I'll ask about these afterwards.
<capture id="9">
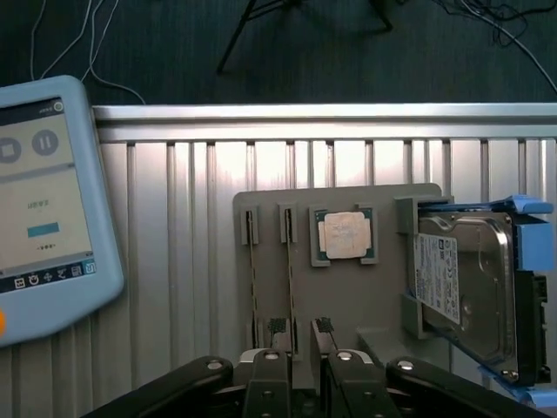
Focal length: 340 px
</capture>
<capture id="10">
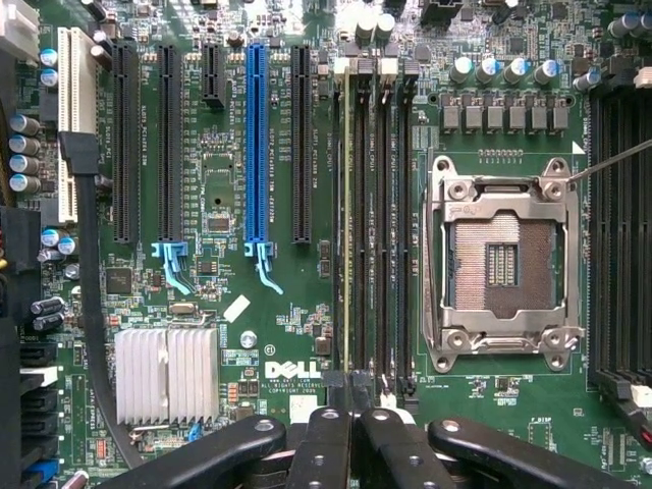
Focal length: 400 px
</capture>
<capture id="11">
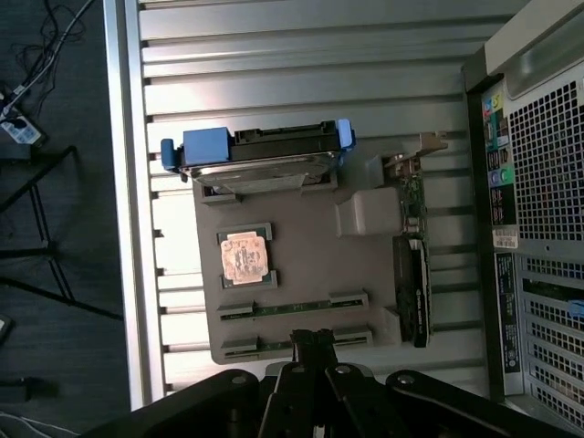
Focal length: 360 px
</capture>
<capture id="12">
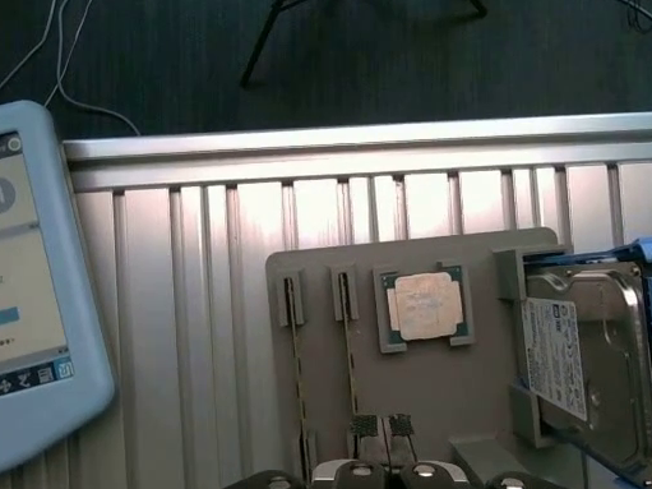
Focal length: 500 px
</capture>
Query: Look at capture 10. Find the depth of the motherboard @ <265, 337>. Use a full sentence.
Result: From the lens, the motherboard @ <265, 337> is about 19.1 centimetres away.
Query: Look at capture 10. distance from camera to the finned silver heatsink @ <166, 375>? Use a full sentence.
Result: The z-distance from the camera to the finned silver heatsink @ <166, 375> is 18.3 centimetres.
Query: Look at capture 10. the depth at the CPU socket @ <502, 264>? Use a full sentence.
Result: The distance from the camera to the CPU socket @ <502, 264> is 19.1 centimetres.
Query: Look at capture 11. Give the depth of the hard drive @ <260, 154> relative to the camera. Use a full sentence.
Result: From the lens, the hard drive @ <260, 154> is about 21.7 centimetres away.
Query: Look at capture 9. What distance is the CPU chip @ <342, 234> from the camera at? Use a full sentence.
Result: As far as I can tell, the CPU chip @ <342, 234> is 32.3 centimetres from the camera.
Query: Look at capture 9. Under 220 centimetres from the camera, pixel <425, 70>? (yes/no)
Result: Yes
